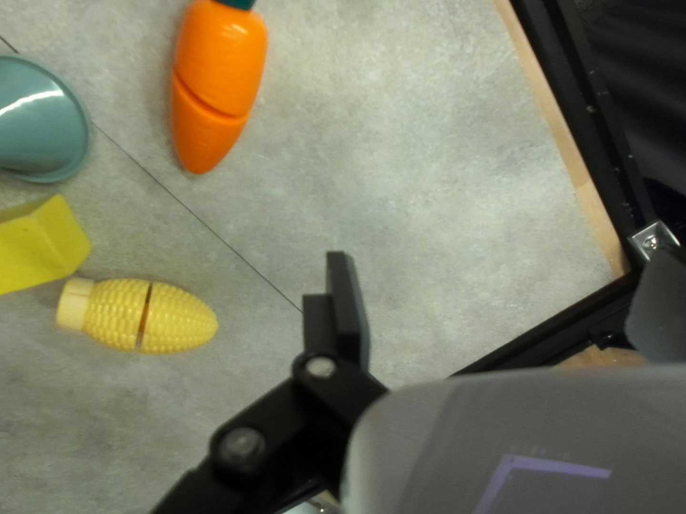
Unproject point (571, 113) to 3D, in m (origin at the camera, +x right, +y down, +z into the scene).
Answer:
(0.112, -0.071, 0.262)

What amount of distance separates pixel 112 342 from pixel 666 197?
0.362 meters

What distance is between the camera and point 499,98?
0.248m

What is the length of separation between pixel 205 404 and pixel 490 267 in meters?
0.199

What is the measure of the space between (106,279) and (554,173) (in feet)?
0.795

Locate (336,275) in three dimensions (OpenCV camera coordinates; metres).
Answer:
(-0.002, 0.005, 0.130)

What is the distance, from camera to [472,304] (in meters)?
0.322

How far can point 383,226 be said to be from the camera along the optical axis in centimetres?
27.7

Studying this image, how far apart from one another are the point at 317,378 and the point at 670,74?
930mm

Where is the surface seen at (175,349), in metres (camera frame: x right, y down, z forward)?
(-0.085, 0.047, 0.255)

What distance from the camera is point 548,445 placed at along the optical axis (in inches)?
2.85

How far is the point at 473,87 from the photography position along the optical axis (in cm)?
24.2

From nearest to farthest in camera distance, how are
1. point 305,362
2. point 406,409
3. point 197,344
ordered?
point 406,409
point 305,362
point 197,344

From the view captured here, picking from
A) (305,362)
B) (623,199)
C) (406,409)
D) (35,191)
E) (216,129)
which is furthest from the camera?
(623,199)

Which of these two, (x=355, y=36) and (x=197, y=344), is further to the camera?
(x=197, y=344)

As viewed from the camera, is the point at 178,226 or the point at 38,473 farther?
the point at 38,473

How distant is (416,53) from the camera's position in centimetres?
22.8

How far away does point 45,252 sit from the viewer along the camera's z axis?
0.697 feet

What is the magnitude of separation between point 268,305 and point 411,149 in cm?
11.8

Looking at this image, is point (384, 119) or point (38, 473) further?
point (38, 473)

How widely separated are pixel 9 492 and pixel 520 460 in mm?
403

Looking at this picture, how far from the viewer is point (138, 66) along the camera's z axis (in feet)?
0.685

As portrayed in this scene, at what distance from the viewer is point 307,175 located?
0.826ft
